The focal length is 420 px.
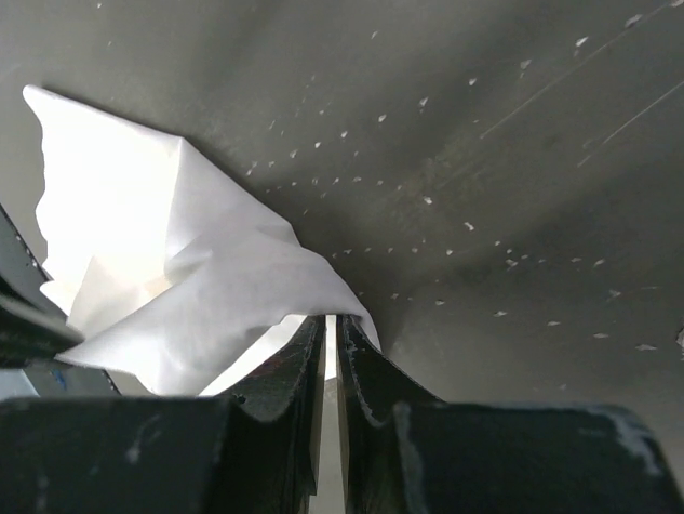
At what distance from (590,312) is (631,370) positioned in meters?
0.021

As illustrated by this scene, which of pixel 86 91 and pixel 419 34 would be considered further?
pixel 86 91

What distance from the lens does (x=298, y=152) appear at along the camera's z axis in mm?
160

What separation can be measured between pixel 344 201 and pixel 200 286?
0.059 meters

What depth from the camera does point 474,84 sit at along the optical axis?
122 mm

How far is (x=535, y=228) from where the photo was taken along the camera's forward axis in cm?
12.6

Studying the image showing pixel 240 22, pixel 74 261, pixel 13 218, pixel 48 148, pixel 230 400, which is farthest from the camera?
pixel 13 218

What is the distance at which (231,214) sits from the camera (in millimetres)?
167

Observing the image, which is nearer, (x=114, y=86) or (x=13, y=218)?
(x=114, y=86)

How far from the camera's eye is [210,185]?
0.575 feet

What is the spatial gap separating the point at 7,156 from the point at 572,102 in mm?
327

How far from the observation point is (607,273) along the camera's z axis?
120mm

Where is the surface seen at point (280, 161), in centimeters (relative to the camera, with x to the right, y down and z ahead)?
(-2.4, -3.7, 16.5)

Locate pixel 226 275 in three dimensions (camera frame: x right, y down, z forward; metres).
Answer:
(-0.036, 0.006, 0.132)

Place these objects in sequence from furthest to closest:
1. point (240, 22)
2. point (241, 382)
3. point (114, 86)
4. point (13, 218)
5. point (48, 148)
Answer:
point (13, 218) > point (48, 148) > point (114, 86) > point (240, 22) > point (241, 382)

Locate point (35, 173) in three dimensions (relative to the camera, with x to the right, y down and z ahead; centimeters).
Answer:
(-19.4, -5.3, 26.5)

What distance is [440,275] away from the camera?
146 mm

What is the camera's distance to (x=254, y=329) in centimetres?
12.4

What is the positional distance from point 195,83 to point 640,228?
0.549 feet

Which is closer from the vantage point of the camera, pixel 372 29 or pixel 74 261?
pixel 372 29

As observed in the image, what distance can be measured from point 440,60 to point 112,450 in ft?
0.418

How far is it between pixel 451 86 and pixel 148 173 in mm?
149

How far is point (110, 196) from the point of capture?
0.746ft
